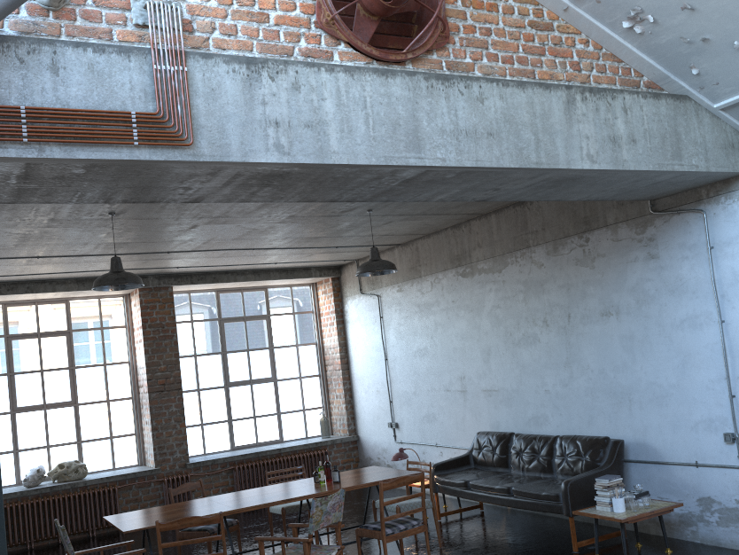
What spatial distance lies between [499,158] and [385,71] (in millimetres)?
1044

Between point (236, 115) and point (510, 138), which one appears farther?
point (510, 138)

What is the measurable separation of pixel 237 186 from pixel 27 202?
4.46 feet

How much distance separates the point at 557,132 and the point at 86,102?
3414 millimetres

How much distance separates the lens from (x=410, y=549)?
343 inches

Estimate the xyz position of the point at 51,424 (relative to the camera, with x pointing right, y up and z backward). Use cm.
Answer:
(-505, -233, -1243)

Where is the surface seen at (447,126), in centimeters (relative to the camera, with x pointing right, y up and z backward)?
(54, 105, -552)

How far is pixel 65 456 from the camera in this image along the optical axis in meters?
12.4

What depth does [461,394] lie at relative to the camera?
11122 millimetres

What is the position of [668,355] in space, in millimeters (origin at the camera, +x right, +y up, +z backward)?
(3015, -783, -7909)

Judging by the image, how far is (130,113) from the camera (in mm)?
4449

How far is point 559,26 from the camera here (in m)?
6.32

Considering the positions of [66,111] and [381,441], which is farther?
[381,441]

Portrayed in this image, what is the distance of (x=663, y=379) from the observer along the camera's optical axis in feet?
26.2

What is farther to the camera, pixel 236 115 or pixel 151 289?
pixel 151 289

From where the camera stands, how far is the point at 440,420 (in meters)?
11.6

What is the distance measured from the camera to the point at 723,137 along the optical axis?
692cm

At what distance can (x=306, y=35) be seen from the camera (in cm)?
521

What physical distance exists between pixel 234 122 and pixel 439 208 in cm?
523

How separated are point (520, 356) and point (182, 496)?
232 inches

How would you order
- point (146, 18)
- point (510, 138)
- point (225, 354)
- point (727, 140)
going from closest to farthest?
point (146, 18), point (510, 138), point (727, 140), point (225, 354)

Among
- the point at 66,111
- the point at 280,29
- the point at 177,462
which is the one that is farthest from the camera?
the point at 177,462

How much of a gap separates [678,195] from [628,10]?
2314 millimetres
